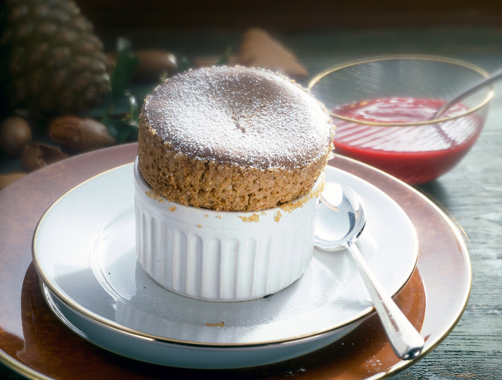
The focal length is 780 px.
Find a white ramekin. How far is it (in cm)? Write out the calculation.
Position in the image: (222, 246)
Opposite edges: (137, 241), (311, 249)
Size in the image = √((311 − 137)² + (249 − 241)²) = 174 px
Actual size ≈ 7.6 cm
Distance from the camera = focal length × actual size / size in the image = 780 × 7.6 / 174 = 34.1 cm
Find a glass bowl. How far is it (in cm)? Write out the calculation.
Position in the image: (403, 112)
Opposite edges: (314, 95), (483, 123)
Size in the image = √((483 − 314)² + (123 − 95)²) = 171 px
Actual size ≈ 11.3 cm
Distance from the camera = focal length × actual size / size in the image = 780 × 11.3 / 171 = 51.5 cm
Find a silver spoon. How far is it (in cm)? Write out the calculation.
Position in the image: (342, 236)
Opposite edges: (325, 187), (412, 358)
Size in the image = √((412 − 325)² + (358 − 187)²) = 192 px
Actual size ≈ 9.4 cm
Distance from the camera = focal length × actual size / size in the image = 780 × 9.4 / 192 = 38.2 cm
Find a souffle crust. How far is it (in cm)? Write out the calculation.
Position in the image: (232, 139)
Opposite edges: (139, 139), (332, 140)
Size in the image = √((332 − 139)² + (140 − 139)²) = 193 px
Actual size ≈ 8.2 cm
Distance from the camera = focal length × actual size / size in the image = 780 × 8.2 / 193 = 33.1 cm
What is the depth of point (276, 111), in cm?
34.5
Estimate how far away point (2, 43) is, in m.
0.517
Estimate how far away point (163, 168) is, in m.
0.326
